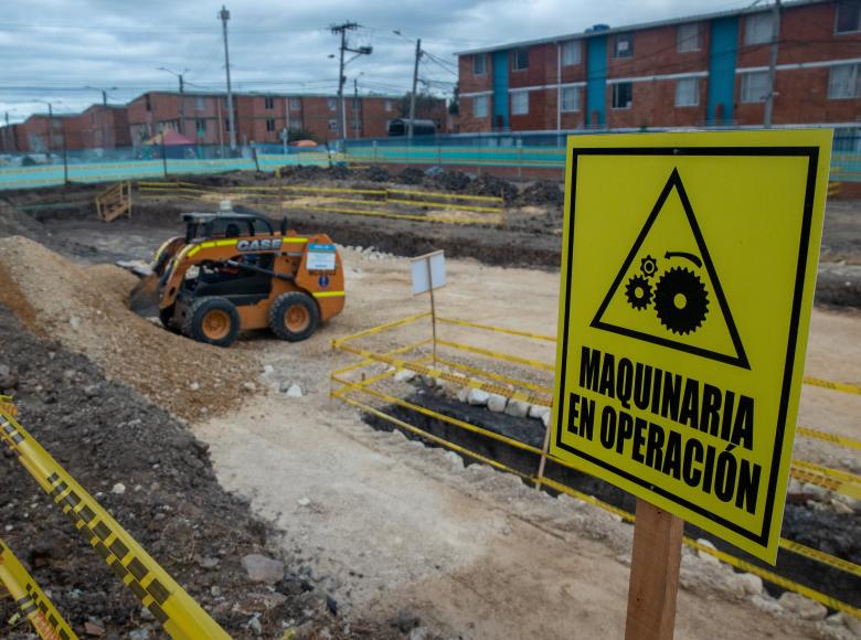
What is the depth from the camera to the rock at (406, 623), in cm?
510.5
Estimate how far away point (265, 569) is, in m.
5.242
